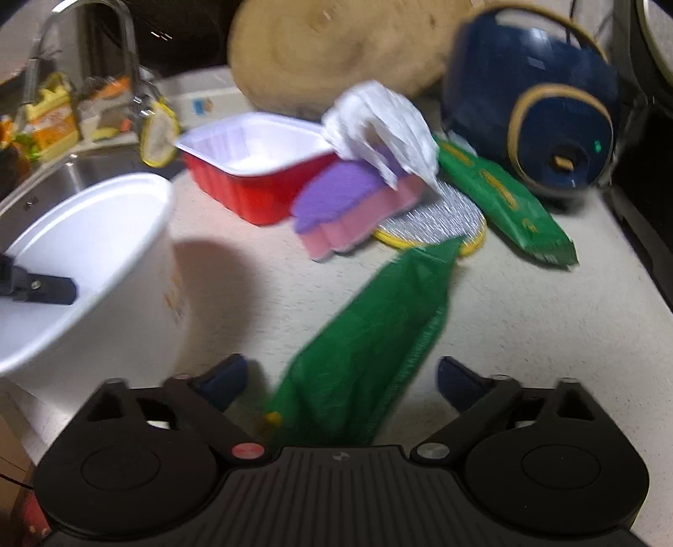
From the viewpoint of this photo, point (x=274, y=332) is 18 centimeters away.
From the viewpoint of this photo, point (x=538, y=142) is 21 centimeters away.
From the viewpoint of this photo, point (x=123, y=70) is 56 centimeters away.
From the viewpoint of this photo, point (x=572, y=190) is 24 centimeters away.
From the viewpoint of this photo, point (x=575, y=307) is 19 centimeters away.
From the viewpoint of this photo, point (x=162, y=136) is 44 centimeters away.
